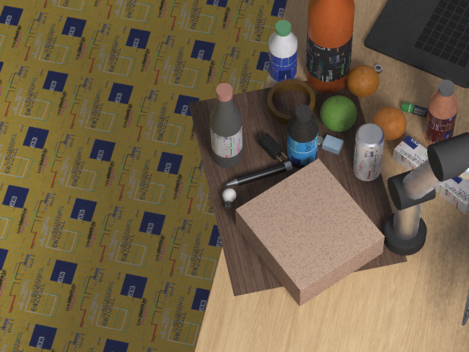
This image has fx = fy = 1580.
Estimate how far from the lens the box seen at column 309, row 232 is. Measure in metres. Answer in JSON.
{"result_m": 2.91}
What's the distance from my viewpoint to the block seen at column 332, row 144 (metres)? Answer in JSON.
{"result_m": 3.07}
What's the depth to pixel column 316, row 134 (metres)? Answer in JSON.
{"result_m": 2.98}
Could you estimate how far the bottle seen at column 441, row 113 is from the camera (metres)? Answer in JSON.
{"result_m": 2.97}
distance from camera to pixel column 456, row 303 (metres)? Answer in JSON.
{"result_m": 2.91}
